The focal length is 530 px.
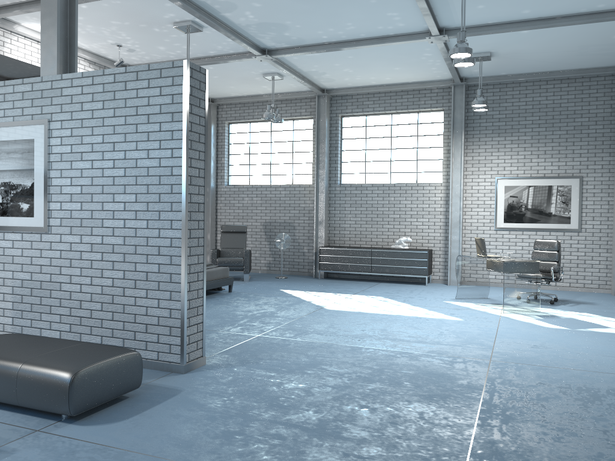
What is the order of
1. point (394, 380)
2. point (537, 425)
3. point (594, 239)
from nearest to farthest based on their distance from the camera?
point (537, 425), point (394, 380), point (594, 239)

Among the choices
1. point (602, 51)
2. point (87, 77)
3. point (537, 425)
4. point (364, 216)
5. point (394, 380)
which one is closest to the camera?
point (537, 425)

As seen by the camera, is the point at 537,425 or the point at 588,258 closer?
the point at 537,425

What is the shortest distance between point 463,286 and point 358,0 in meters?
4.63

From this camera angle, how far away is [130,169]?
444 cm

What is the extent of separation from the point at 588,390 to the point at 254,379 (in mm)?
2525

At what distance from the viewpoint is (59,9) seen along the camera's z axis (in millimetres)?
4769

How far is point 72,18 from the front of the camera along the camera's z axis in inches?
195

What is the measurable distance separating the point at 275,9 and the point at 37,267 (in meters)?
4.40

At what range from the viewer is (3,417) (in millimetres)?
3293

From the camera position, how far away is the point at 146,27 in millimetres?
7756

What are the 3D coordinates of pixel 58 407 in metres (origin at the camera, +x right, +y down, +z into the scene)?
(-1.48, 1.05, 3.17)

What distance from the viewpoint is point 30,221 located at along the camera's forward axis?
4.85m

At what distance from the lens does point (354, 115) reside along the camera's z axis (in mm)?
11435

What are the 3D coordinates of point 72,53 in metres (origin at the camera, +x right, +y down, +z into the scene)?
(-2.19, -1.65, 4.96)

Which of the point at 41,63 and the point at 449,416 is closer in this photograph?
the point at 449,416

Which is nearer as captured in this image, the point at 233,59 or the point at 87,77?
the point at 87,77

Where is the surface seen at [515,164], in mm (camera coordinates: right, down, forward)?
(3949, -1248, 10106)

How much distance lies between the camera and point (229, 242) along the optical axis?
36.3 ft

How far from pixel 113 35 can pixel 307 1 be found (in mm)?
3257

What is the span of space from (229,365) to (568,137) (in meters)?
8.08

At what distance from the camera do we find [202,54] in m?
8.97

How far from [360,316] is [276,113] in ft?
16.4
